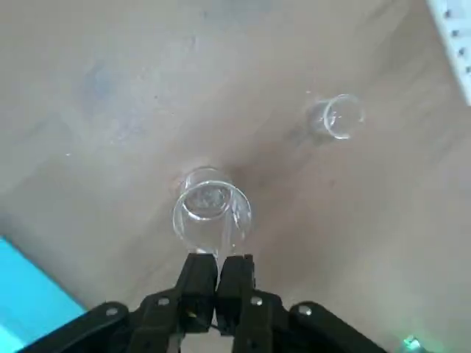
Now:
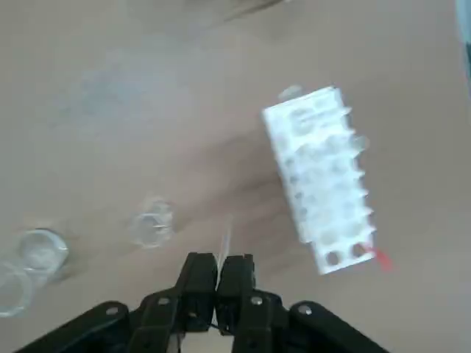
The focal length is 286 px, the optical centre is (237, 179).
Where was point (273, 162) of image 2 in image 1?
[426, 25]
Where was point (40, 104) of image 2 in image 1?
[173, 17]
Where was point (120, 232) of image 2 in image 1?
[284, 150]
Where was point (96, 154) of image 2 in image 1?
[244, 63]
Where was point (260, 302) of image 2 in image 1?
on the gripper
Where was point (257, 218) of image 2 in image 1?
[419, 94]
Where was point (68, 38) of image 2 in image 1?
out of view
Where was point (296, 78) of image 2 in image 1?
out of view
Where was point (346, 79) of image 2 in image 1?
out of view
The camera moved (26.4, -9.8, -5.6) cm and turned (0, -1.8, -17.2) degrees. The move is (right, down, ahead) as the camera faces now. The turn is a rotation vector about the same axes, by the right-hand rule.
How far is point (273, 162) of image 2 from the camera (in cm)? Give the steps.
In image 1: (426, 25)
Lens distortion: small
Corrected for the turn = (426, 25) rotated by (0, 1.8, 17.2) degrees = (477, 87)
Disparity in x = 477 − 273 = 204 px
Pixels from centre = 477 − 237 = 240 px
Depth = (focal length × move right − pixels from centre × move ahead) ÷ disparity = (286 × 26.4 − 240 × (-5.6)) ÷ 204 = (7550.4 − (-1344)) ÷ 204 = 8894.4 ÷ 204 = 43.6 cm
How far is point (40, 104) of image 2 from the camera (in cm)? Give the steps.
In image 1: (173, 17)
Lens distortion: small
Corrected for the turn = (173, 17) rotated by (0, 1.8, 17.2) degrees = (233, 7)
Disparity in x = 233 − 40 = 193 px
Pixels from centre = 233 − 237 = -4 px
Depth = (focal length × move right − pixels from centre × move ahead) ÷ disparity = (286 × 26.4 − (-4) × (-5.6)) ÷ 193 = (7550.4 − 22.4) ÷ 193 = 7528 ÷ 193 = 39.0 cm
